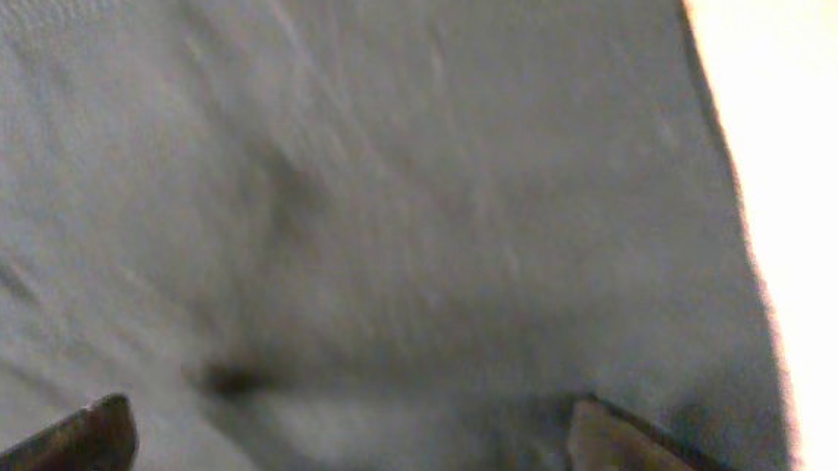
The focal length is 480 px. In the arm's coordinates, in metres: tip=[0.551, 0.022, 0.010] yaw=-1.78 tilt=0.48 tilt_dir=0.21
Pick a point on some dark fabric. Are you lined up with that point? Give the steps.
Dark fabric: pixel (370, 188)
Spot straight below the gripper: (378, 395)
Error right in the picture ≈ -0.002 m
Error up in the picture ≈ 0.049 m
Picture right, in the arm's axes = (cos(yaw), sin(yaw)) = (cos(-1.78), sin(-1.78)) = (-0.208, -0.978)
Picture up, in the arm's axes = (-sin(yaw), cos(yaw)) = (0.978, -0.208)
Move = error right × picture right + error up × picture up = -0.002 × (-0.208, -0.978) + 0.049 × (0.978, -0.208) = (0.048, -0.008) m
New position = tip + move = (0.551, 0.022) + (0.048, -0.008) = (0.599, 0.014) m
Distance to move = √(0.048² + (-0.008)²) = 0.049 m
Lined up (within 0.02 m)? 0.049 ≥ 0.02, so no
